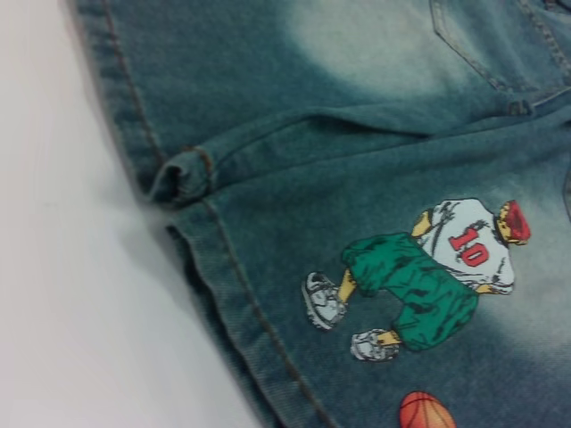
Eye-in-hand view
- 3D distance between point <254, 105> and the hem @ <233, 295>: 11 cm
- point <484, 374> farther than the hem @ <233, 295> by: 4 cm
- 3D dist point <525, 54> to point <191, 390>: 37 cm
- point <197, 318> ↔ point <371, 116> distance: 15 cm
